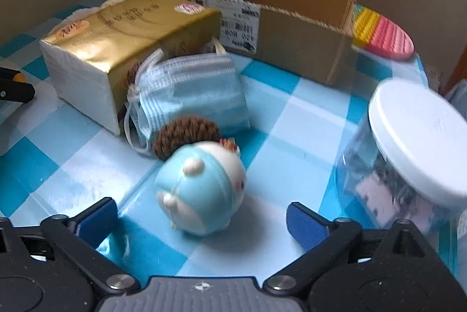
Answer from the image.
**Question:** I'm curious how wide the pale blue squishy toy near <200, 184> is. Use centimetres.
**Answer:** Approximately 4.4 centimetres

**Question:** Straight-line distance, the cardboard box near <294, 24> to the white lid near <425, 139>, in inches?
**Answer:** Approximately 6.3 inches

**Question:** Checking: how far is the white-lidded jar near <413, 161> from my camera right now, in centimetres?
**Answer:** Approximately 10.7 centimetres

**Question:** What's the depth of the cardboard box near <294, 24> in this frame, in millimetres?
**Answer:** Approximately 228 millimetres

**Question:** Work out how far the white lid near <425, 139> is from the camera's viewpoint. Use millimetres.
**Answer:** Approximately 116 millimetres

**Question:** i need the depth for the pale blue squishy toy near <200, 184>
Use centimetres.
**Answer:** Approximately 12.4 centimetres

